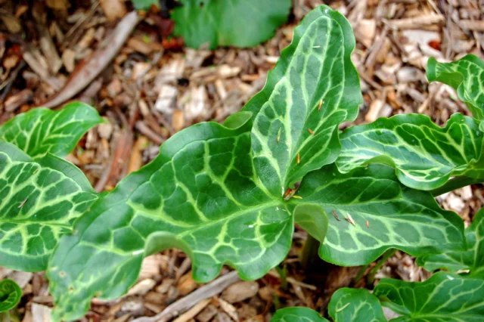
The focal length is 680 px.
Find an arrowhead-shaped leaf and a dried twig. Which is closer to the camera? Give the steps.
Arrowhead-shaped leaf: at (218, 181), depth ≈ 36.9 cm
Dried twig: at (96, 61), depth ≈ 56.7 cm
Depths: 36.9 < 56.7
Closer to the camera: arrowhead-shaped leaf
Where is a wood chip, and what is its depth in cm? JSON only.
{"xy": [414, 21], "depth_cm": 57.6}
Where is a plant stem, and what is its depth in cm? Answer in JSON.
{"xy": [309, 252], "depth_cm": 45.0}
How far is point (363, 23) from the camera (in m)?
0.576
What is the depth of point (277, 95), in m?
0.380
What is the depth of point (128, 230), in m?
0.345
